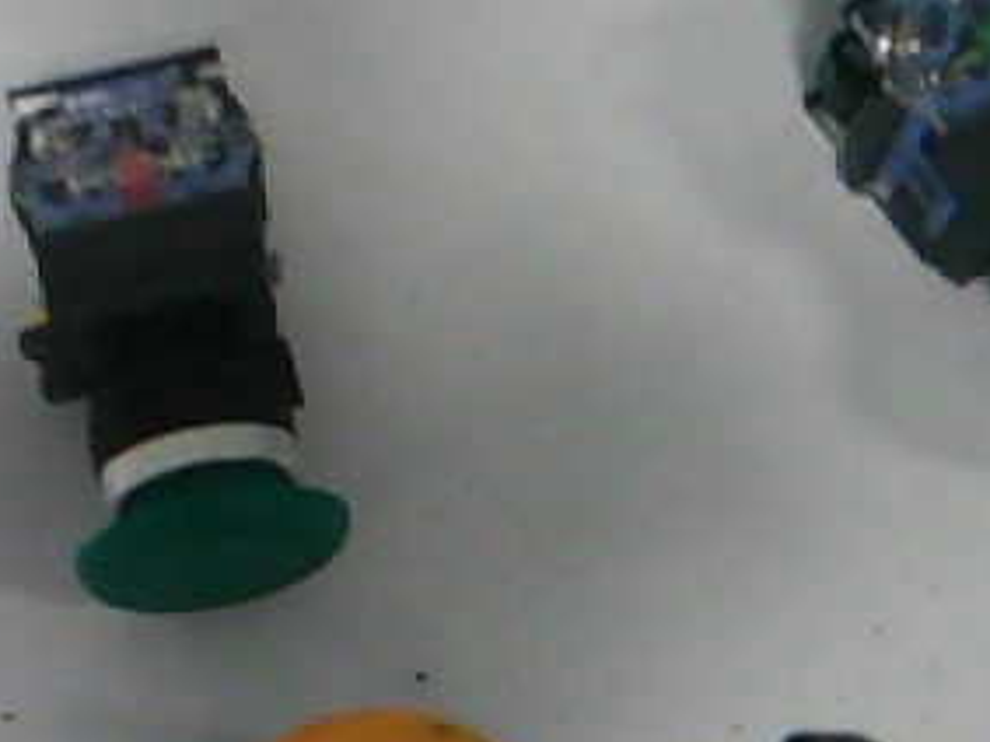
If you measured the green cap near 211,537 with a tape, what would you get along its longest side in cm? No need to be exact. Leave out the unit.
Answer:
4
